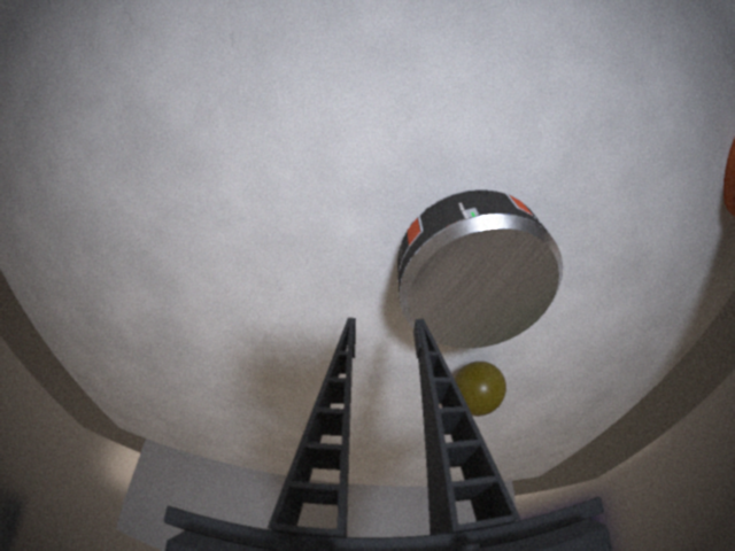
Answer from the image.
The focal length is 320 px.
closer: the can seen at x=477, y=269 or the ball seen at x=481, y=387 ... The can.
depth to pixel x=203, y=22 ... 98mm.
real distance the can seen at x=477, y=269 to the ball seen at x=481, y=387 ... 108mm.
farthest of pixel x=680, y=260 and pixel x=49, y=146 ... Pixel x=680, y=260.
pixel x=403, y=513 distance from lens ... 528mm.
